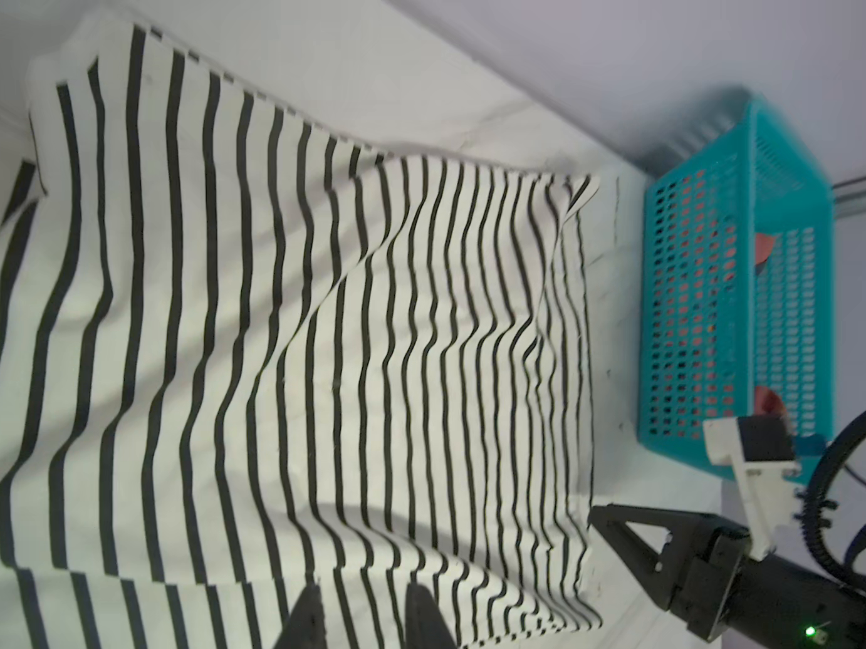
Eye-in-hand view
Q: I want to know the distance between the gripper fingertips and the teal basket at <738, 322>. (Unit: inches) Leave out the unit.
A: 17.2
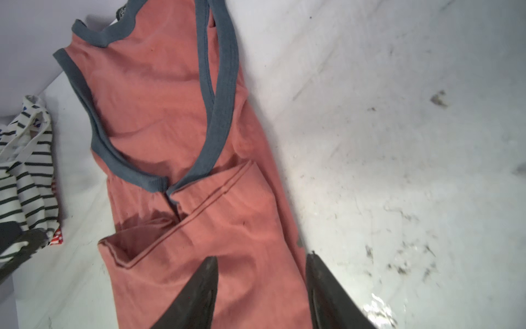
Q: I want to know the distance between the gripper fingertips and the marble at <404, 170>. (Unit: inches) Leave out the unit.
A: 4.5
